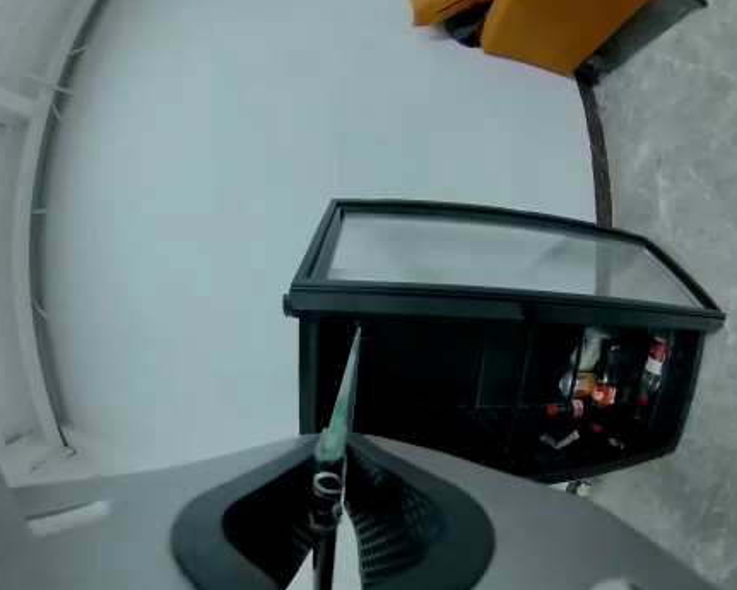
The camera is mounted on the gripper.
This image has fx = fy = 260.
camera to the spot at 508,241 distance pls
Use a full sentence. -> Relative to the camera, the spot at 508,241 sits at a depth of 59.8 centimeters.
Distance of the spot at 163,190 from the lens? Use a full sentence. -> The spot at 163,190 lies at roughly 77.5 centimeters from the camera.
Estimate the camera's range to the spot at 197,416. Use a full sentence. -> Measured from the camera, the spot at 197,416 is 83.0 centimeters away.
